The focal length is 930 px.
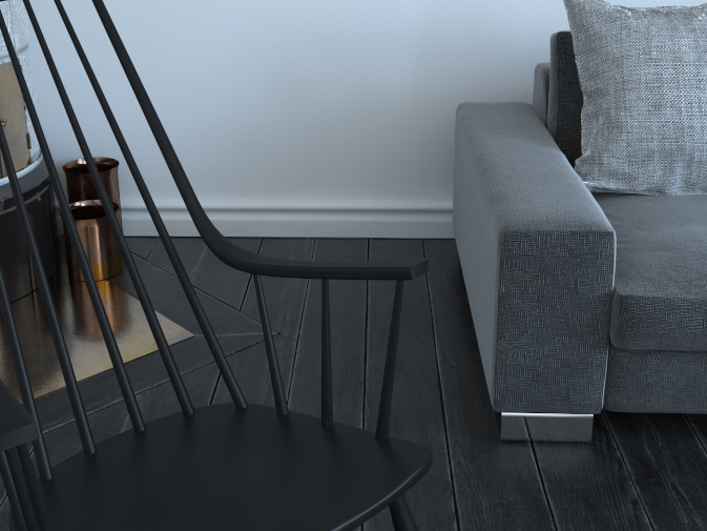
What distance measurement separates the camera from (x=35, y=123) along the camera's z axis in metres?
1.41

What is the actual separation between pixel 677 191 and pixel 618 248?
1.15 feet

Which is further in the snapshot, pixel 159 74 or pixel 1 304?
pixel 159 74

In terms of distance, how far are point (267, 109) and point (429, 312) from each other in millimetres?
849

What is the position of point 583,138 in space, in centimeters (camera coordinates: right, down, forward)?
(56, -31, 227)

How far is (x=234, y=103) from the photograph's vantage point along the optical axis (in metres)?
2.87

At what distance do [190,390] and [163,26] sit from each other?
47.6 inches

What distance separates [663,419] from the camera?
2081mm

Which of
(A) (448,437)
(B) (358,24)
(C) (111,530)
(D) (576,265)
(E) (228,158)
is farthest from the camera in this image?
(E) (228,158)

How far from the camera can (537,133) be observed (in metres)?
2.38

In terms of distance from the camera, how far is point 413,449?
1.29 meters

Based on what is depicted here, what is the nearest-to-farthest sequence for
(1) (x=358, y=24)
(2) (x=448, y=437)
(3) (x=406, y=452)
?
(3) (x=406, y=452)
(2) (x=448, y=437)
(1) (x=358, y=24)

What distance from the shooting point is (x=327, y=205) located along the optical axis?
2.98 metres

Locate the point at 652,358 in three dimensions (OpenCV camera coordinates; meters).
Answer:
(0.59, 0.18, 1.89)

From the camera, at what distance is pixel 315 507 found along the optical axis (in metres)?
1.18

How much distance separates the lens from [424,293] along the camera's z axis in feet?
8.68

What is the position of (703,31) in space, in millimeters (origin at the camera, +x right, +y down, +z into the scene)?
(832, -558, 2201)

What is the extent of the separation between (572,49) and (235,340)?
45.6 inches

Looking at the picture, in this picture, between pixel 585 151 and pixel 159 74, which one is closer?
pixel 585 151

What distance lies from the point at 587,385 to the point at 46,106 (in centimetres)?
190

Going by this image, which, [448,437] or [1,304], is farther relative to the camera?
[448,437]

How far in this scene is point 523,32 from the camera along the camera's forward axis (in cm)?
277

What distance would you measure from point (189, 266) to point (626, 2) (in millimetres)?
1531
